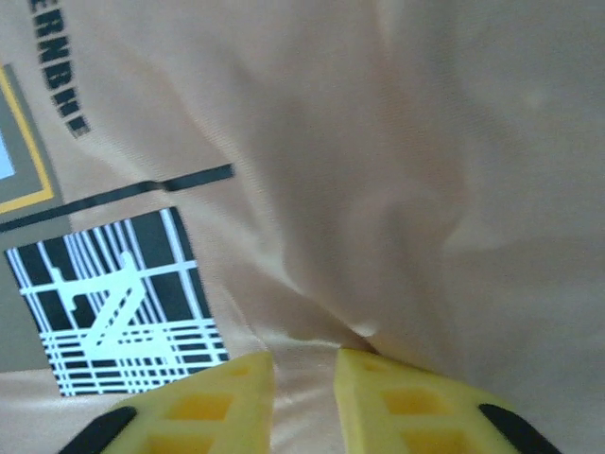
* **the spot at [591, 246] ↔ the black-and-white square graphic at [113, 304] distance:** 12 centimetres.
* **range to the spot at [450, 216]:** 7 centimetres.
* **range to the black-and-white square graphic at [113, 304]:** 11 centimetres.
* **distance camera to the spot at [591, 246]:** 7 centimetres.
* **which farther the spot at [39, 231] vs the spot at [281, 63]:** The spot at [39, 231].
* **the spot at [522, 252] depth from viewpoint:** 7 centimetres.
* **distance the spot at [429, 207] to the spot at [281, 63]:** 4 centimetres.
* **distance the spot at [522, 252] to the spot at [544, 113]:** 3 centimetres.
